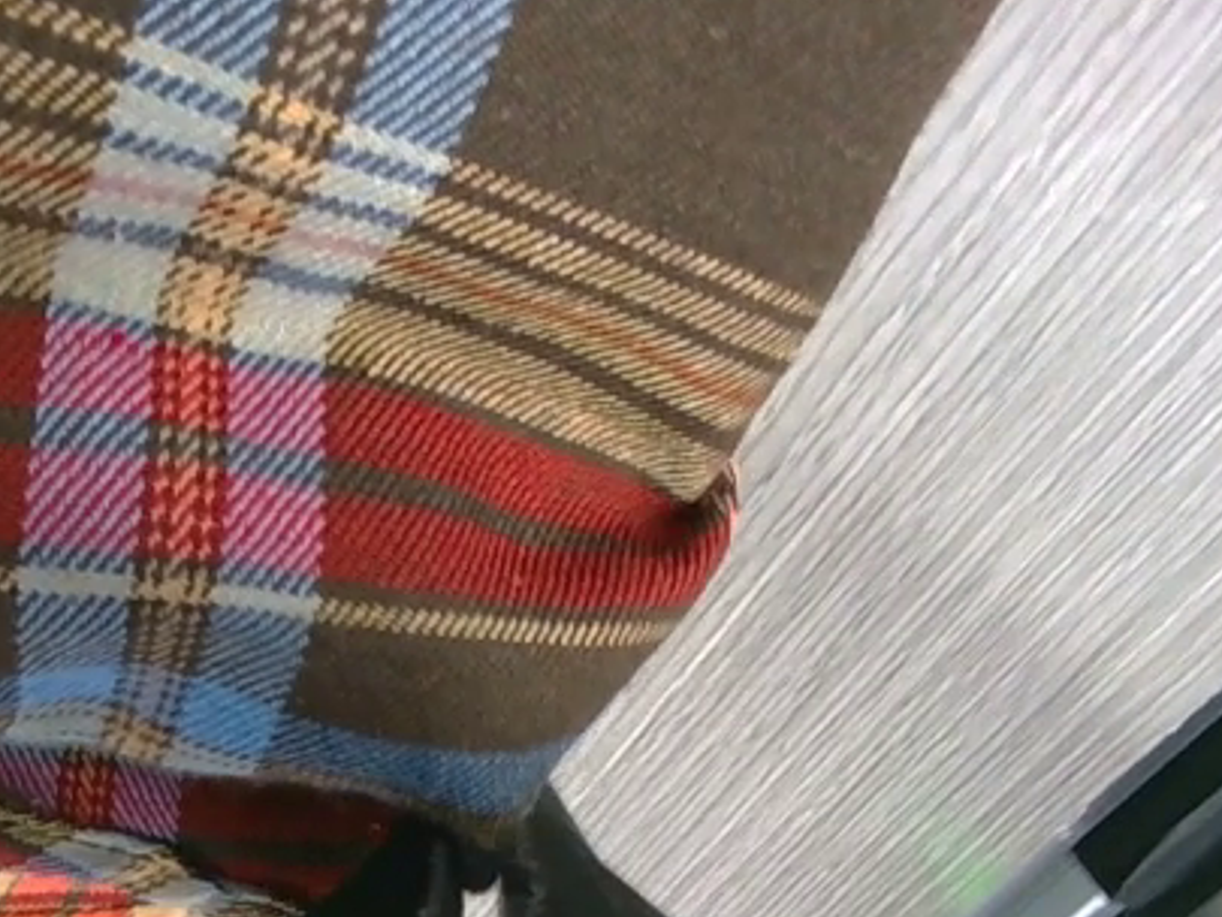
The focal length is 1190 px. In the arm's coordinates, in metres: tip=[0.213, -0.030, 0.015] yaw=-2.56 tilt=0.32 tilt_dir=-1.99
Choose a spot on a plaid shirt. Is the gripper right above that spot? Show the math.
Plaid shirt: pixel (152, 420)
Spot straight below the gripper: (477, 749)
Offset right in the picture ≈ -0.030 m
Offset up in the picture ≈ 0.062 m
Picture right, in the arm's axes = (cos(yaw), sin(yaw)) = (cos(-2.56), sin(-2.56)) = (-0.836, -0.549)
Picture up, in the arm's axes = (-sin(yaw), cos(yaw)) = (0.549, -0.836)
Move = offset right × picture right + offset up × picture up = -0.030 × (-0.836, -0.549) + 0.062 × (0.549, -0.836) = (0.059, -0.035) m
Target = tip + move = (0.213, -0.030) + (0.059, -0.035) = (0.272, -0.065) m
Distance to move = √(0.059² + (-0.035)²) = 0.069 m
Lined up (within 0.02 m)? 0.069 ≥ 0.02, so no
